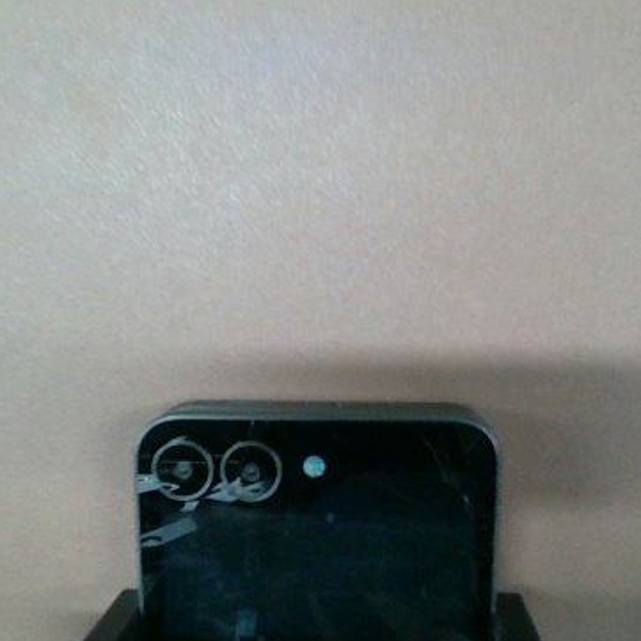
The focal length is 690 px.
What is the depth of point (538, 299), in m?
0.146
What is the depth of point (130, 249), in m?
0.146
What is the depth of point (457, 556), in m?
0.139
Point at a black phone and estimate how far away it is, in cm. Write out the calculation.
Location: (318, 535)
Edge pixels: (141, 596), (492, 596)
Apparent size = 492 - 141 = 351 px
Physical size: about 7.2 cm
Depth = focal length * physical size / apparent size = 690 * 7.2 / 351 = 14.2 cm
